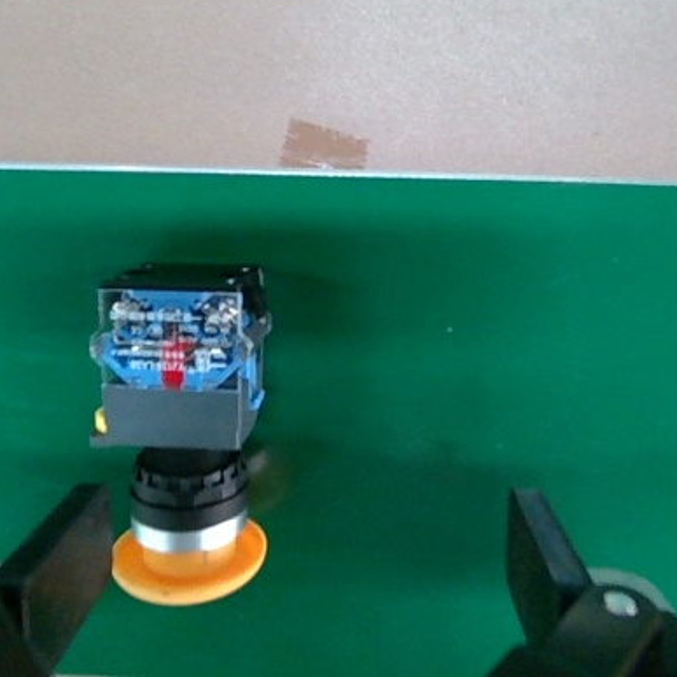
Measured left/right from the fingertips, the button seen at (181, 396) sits 2.9 centimetres to the left.
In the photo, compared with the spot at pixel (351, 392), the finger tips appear lower.
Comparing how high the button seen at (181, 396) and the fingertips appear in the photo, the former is higher.
